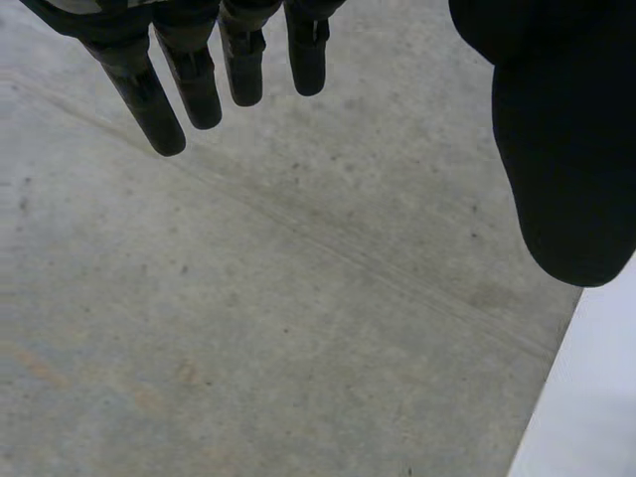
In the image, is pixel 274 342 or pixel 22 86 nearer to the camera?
pixel 274 342

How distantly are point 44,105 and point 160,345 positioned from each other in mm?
448

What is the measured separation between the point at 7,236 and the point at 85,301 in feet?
0.559

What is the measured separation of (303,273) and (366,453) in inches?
9.46

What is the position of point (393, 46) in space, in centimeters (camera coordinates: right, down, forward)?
(11.8, -31.2, 61.8)

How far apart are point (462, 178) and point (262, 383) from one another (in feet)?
1.296

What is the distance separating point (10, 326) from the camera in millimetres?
550

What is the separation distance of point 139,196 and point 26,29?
396 mm

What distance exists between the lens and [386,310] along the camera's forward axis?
1.709 ft

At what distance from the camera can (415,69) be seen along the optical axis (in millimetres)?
605

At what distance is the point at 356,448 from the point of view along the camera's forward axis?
18.99 inches

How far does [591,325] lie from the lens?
17.59 inches

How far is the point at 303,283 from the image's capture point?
537 millimetres

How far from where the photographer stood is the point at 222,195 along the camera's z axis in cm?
57.7

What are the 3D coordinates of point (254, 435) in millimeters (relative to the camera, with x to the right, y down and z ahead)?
(-82, 247, 494)

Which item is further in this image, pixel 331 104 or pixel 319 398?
pixel 331 104

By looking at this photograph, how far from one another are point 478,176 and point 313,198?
238mm

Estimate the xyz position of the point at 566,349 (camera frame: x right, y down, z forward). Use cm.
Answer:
(30.2, 13.1, 47.2)

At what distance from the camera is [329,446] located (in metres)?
0.485

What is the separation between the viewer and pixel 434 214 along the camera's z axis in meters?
0.548
